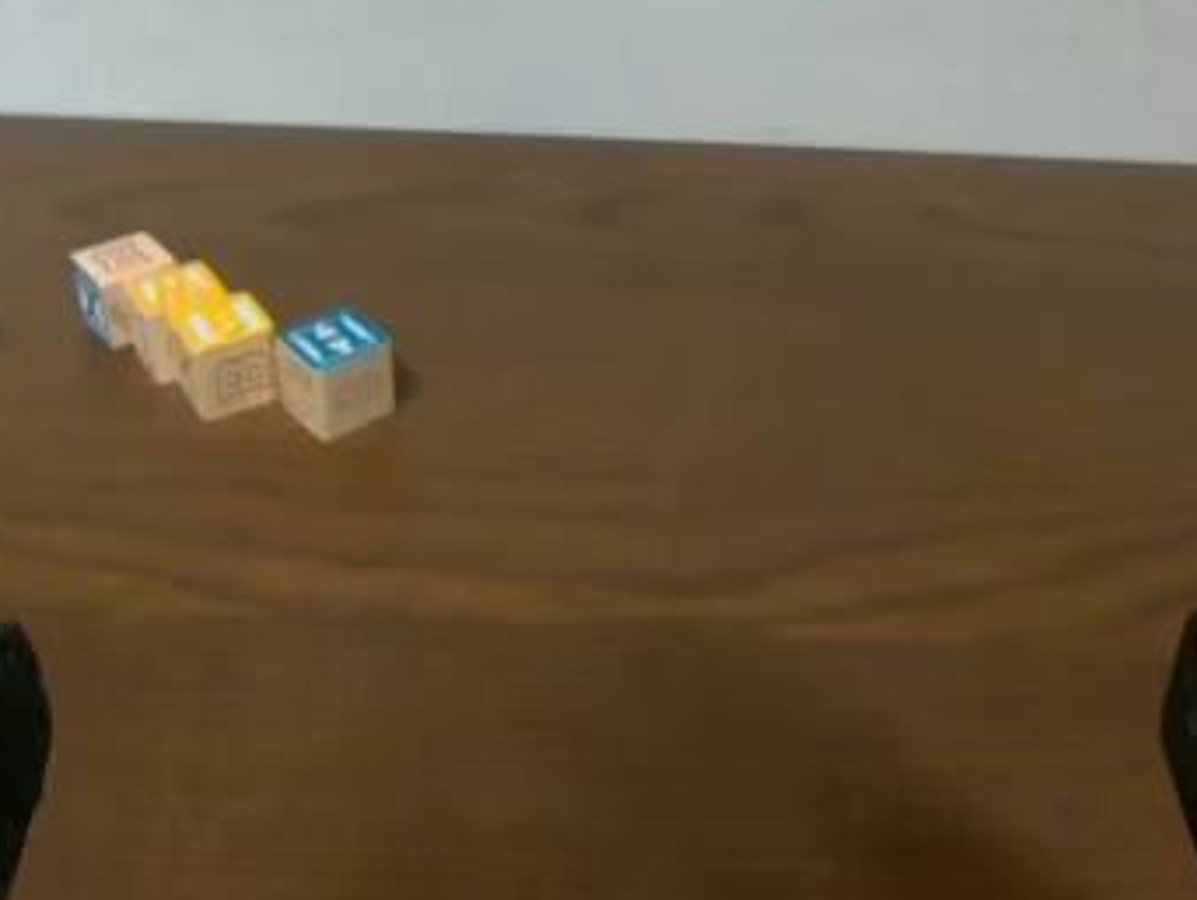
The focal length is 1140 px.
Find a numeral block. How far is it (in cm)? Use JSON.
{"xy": [337, 365], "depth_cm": 37.3}
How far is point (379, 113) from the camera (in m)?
0.603
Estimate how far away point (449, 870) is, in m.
0.257
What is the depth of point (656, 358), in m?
0.436
